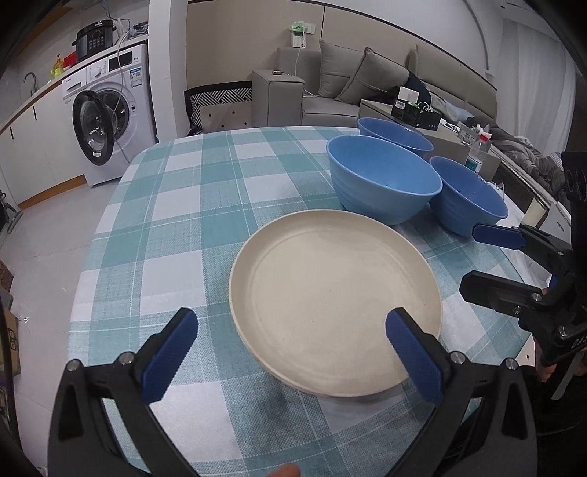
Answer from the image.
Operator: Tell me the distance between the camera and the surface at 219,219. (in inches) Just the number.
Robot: 11.4
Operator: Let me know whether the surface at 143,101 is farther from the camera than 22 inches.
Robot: Yes
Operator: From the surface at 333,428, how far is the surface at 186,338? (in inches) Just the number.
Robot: 5.5
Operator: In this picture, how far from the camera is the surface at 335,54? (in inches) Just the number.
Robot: 44.2
